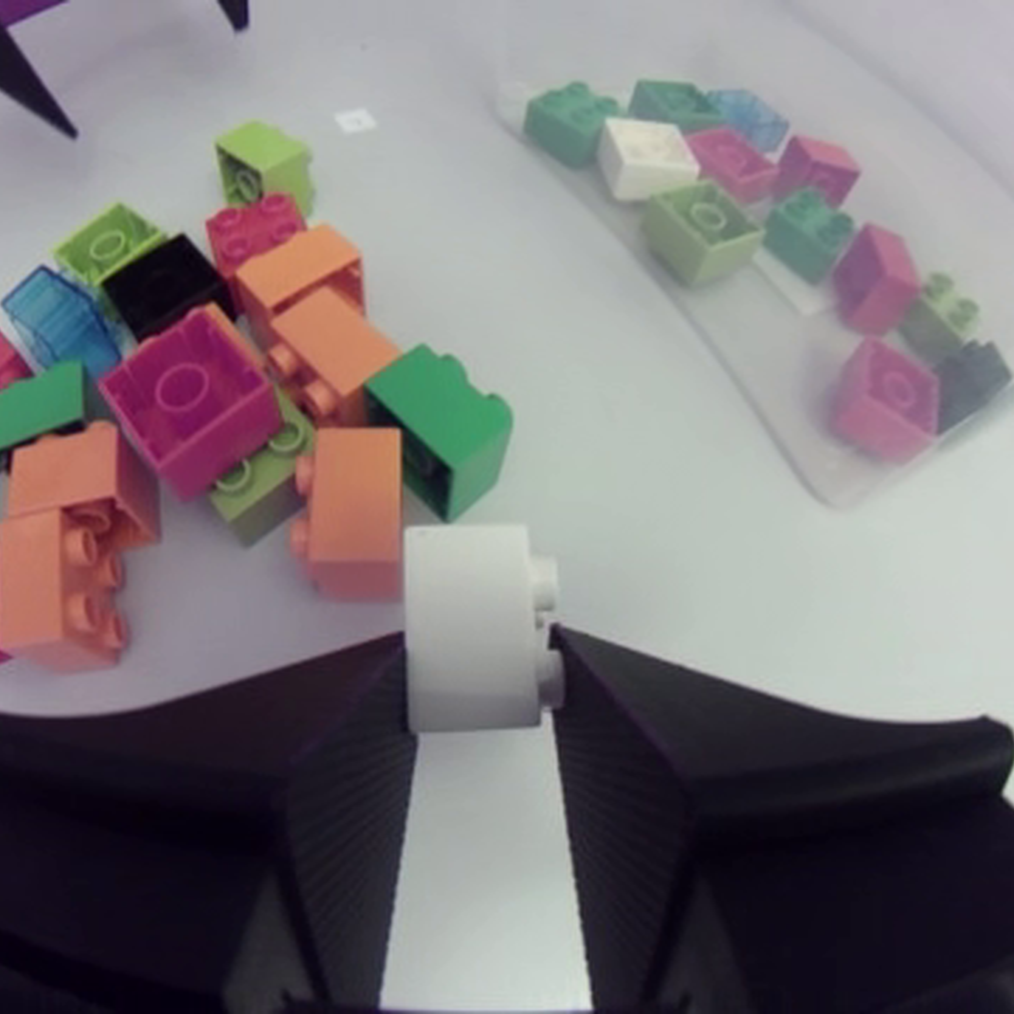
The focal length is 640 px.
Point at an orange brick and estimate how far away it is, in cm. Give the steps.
Location: (347, 480)
Opposite edges: (305, 514), (401, 514)
Size in pixels = 401 - 305 = 96 px
True size ≈ 2.0 cm
Distance from the camera = focal length × true size / size in pixels = 640 × 2.0 / 96 = 13.3 cm
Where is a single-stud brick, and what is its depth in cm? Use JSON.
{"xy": [567, 111], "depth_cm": 21.1}
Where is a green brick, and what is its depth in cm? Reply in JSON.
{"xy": [705, 238], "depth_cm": 18.2}
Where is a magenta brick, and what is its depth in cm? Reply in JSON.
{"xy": [888, 390], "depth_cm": 14.1}
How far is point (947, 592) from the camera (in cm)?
17.5
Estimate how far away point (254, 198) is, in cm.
20.1
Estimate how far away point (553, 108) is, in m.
0.217
